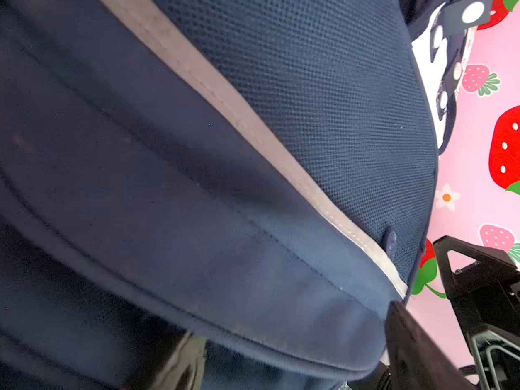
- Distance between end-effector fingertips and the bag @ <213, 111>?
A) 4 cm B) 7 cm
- B
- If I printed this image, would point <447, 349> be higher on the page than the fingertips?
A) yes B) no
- B
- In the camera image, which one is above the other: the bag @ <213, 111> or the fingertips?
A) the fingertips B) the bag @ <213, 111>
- B
